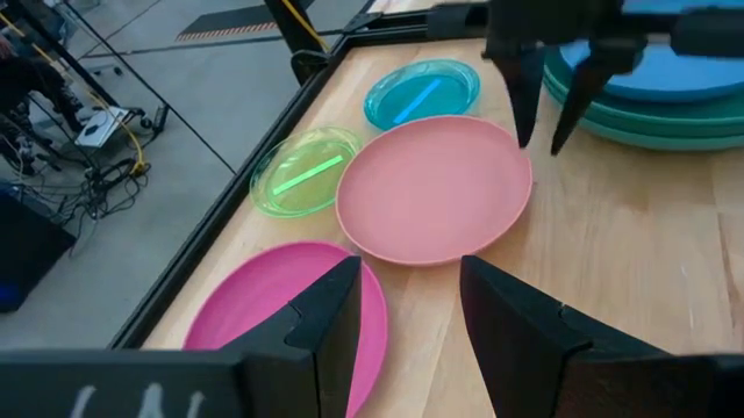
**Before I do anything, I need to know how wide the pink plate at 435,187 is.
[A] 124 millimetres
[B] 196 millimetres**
B

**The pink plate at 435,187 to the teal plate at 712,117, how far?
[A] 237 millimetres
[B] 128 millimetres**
A

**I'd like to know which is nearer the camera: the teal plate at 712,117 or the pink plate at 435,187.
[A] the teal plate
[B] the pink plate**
A

